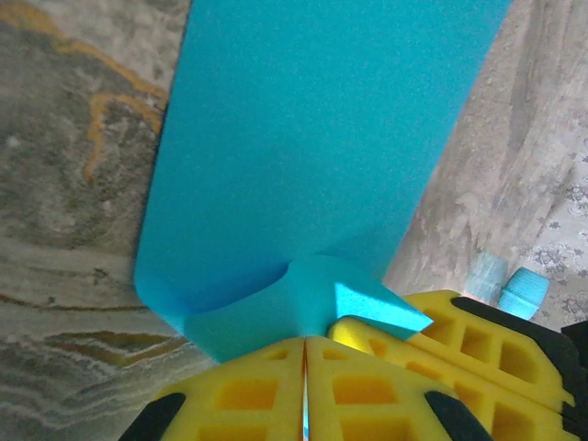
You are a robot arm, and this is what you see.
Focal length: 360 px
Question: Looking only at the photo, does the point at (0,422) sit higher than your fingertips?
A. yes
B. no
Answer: B.

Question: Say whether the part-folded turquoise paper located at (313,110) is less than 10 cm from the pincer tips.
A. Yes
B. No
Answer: A.

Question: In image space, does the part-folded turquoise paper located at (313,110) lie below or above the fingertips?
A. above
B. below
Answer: A.

